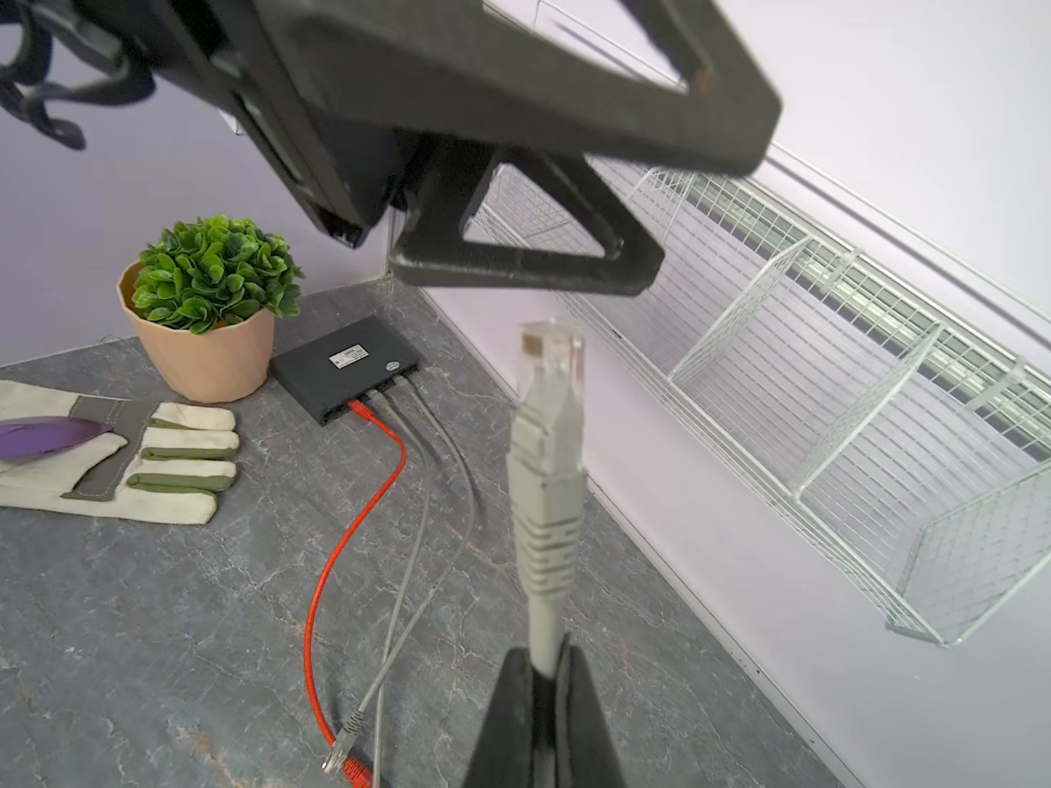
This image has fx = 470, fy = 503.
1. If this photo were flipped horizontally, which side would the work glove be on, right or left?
Right.
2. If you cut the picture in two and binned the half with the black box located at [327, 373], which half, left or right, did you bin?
Left.
